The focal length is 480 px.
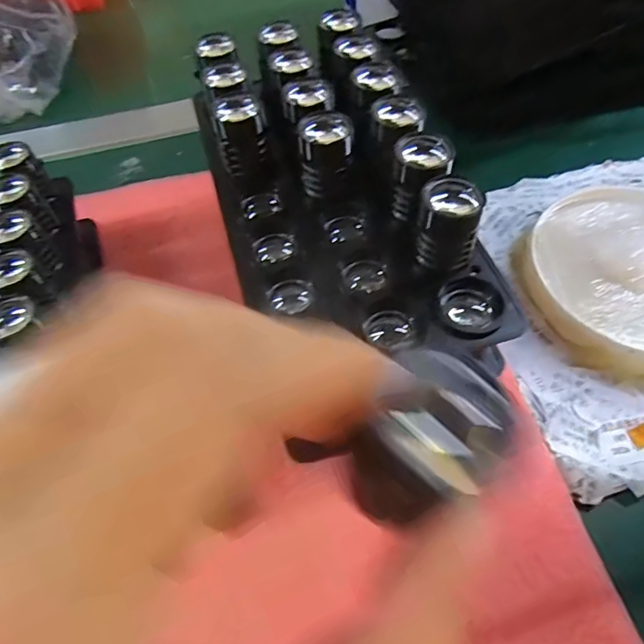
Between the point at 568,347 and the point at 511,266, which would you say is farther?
the point at 511,266

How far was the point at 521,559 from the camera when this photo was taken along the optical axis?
0.201 meters

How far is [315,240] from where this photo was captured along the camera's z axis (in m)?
0.209

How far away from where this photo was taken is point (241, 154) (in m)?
0.221

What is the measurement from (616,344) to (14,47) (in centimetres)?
46.8

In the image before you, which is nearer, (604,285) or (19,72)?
(604,285)

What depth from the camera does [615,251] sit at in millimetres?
279

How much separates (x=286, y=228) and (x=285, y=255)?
1.6cm

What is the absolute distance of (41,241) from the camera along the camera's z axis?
0.230 meters

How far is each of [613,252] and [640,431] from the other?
0.629 feet

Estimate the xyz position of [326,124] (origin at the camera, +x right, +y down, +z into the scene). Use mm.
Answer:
(2, -80, 196)

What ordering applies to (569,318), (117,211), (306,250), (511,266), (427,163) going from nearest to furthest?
1. (427,163)
2. (306,250)
3. (569,318)
4. (511,266)
5. (117,211)

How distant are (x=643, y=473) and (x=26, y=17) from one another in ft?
1.698

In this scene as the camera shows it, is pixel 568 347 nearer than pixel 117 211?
Yes

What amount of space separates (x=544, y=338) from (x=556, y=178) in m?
0.132

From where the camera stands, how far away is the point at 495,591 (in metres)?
0.195

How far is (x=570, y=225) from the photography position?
292 millimetres

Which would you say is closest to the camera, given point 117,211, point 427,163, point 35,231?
point 427,163

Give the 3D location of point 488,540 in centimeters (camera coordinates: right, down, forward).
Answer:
(7.1, 9.3, 20.5)

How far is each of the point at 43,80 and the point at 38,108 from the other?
0.073 feet

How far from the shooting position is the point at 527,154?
15.62 inches

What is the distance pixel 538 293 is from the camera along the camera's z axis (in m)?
0.264

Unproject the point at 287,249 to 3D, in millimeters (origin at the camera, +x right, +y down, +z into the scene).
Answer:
(-15, -31, 207)
